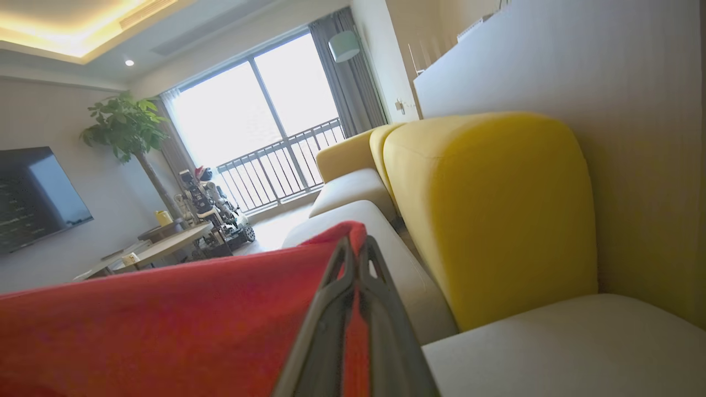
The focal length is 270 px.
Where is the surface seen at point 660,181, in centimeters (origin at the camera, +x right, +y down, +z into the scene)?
(42.0, -2.3, 35.8)

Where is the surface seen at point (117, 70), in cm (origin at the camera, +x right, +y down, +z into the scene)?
(-264.2, -143.7, 299.7)

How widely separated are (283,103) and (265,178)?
3.282 ft

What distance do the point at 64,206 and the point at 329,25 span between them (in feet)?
10.022

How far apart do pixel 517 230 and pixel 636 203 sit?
0.558 feet

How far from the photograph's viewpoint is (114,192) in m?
2.783

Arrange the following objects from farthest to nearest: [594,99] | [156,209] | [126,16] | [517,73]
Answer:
[156,209] → [126,16] → [517,73] → [594,99]

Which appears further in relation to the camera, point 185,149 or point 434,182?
point 185,149

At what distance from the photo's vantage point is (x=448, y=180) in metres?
0.514

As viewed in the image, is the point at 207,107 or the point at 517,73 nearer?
the point at 517,73

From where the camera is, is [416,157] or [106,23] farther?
[106,23]

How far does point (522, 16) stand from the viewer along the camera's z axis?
20.89 inches

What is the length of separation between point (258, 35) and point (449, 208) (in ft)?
11.011

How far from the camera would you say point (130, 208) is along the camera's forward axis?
113.59 inches

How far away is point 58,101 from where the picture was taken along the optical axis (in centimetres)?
252.7

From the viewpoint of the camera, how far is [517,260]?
1.653 feet

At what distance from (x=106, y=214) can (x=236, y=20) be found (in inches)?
94.62

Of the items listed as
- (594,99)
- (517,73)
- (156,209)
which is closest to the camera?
(594,99)

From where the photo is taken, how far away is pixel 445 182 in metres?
0.520

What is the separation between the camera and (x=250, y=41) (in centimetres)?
307.0

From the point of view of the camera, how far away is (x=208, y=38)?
10.122 ft

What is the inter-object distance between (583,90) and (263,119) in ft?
11.568

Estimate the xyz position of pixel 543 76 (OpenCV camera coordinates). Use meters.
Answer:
(0.370, -0.236, 0.525)
